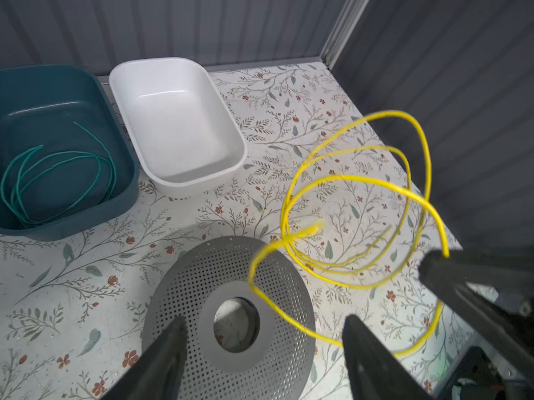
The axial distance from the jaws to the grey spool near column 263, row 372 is 8.1 centimetres.
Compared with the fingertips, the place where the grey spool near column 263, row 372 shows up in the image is lower.
